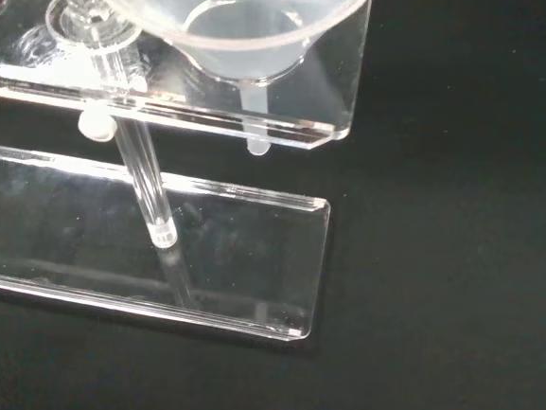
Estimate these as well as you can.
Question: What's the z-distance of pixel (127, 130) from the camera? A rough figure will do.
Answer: 11 in

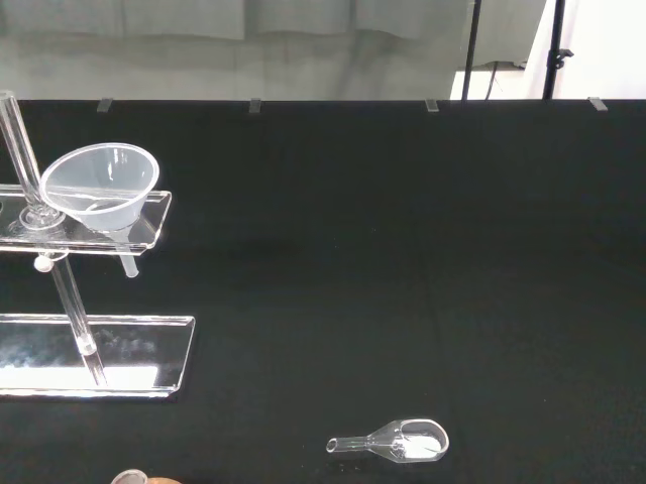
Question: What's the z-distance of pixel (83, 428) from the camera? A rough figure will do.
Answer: 22 in

